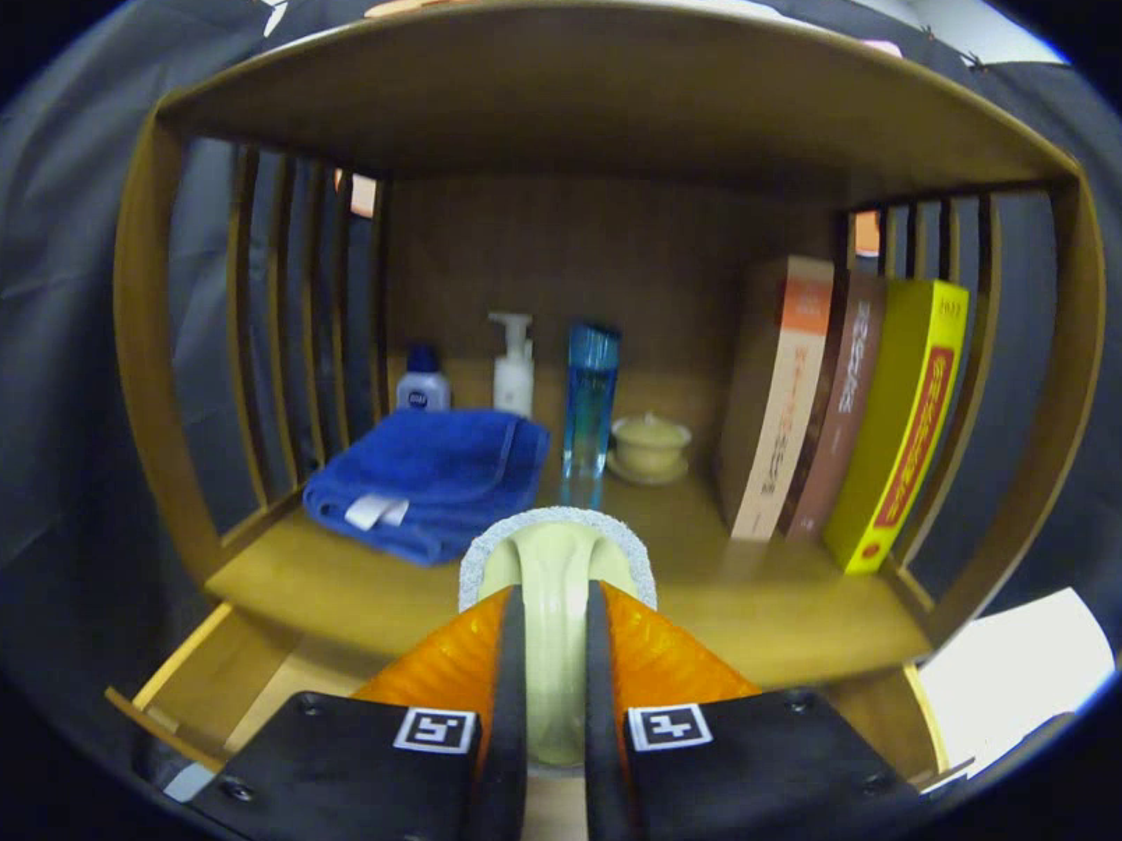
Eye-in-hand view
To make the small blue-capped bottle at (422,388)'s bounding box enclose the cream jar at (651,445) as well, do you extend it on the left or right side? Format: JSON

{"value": "right"}

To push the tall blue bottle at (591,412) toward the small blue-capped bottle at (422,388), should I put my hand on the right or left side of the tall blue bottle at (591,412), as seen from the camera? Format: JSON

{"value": "right"}

